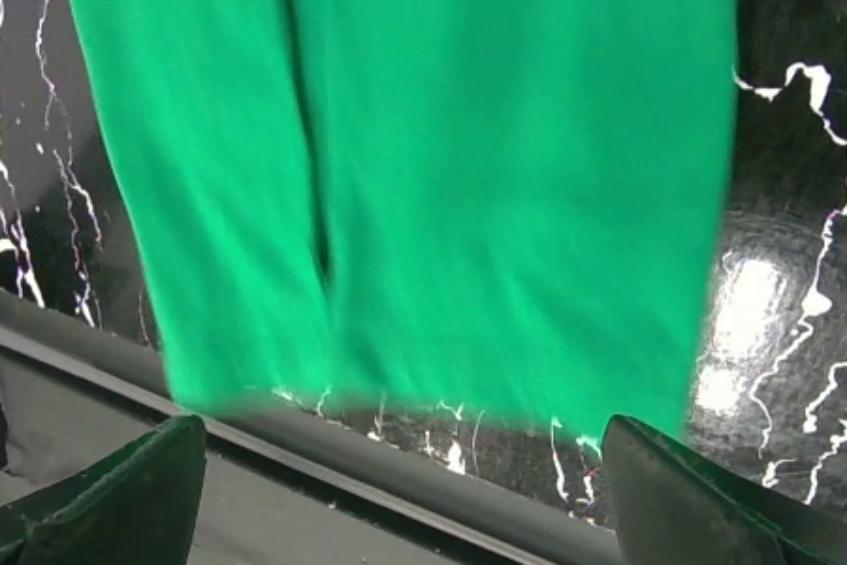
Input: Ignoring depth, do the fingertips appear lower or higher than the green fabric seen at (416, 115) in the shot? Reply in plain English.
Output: The fingertips are lower in the shot.
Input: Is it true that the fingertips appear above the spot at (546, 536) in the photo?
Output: Yes.
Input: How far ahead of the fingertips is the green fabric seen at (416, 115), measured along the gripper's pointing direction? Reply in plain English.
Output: About 0.121 m.
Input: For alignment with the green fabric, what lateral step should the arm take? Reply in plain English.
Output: Estimate: 0.004 m right.
